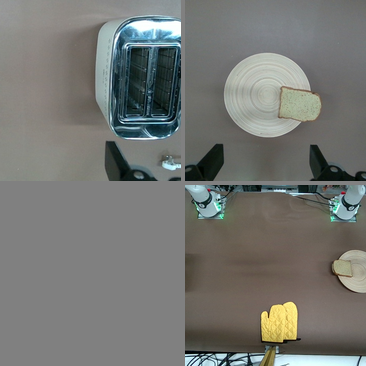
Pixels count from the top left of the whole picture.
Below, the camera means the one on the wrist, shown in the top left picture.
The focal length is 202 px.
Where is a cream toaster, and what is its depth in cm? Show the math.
Location: (148, 76)
Edge pixels: (147, 139), (152, 16)
Size in pixels = √((152 - 147)² + (139 - 16)²) = 123 px
Real size ≈ 24.5 cm
Distance from the camera = focal length · real size / size in pixels = 202 · 24.5 / 123 = 40.2 cm
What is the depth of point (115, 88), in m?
0.394
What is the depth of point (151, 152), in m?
0.623
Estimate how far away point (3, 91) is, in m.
0.572
